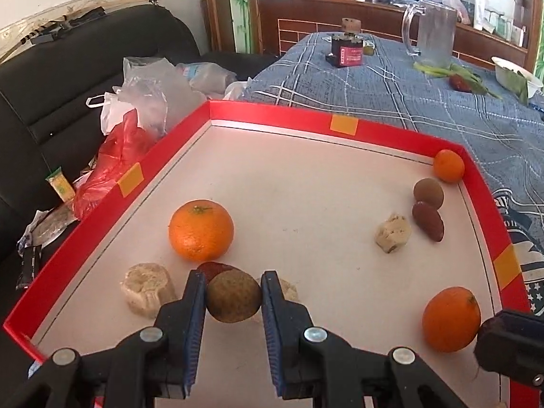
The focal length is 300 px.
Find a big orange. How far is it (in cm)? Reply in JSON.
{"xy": [200, 230], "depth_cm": 14.4}
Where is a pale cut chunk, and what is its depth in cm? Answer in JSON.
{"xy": [146, 288], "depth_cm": 12.9}
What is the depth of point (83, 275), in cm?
15.2
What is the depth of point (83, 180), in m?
0.803
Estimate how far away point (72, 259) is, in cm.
14.3
